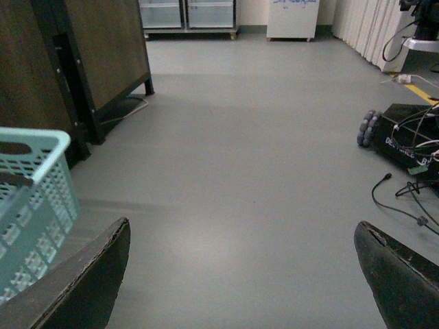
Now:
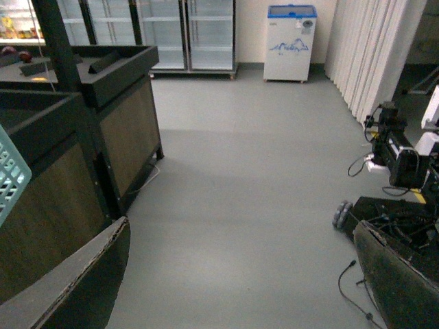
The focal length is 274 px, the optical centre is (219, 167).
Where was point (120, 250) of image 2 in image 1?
on the gripper
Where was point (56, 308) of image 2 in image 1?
on the gripper
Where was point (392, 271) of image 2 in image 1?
on the gripper
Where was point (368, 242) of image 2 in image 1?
on the gripper
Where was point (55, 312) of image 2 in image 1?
on the gripper
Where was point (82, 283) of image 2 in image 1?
on the gripper
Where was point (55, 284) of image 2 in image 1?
on the gripper
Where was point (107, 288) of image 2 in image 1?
on the gripper
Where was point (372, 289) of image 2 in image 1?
on the gripper
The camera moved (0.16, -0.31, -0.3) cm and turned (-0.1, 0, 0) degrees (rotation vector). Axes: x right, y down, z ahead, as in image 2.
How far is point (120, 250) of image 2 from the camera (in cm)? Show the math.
In image 1: it moves with the camera, so can't triangulate
Depth by eye ~ 9.0 cm
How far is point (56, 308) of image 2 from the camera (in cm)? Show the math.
In image 1: it moves with the camera, so can't triangulate
Depth by eye ~ 6.2 cm
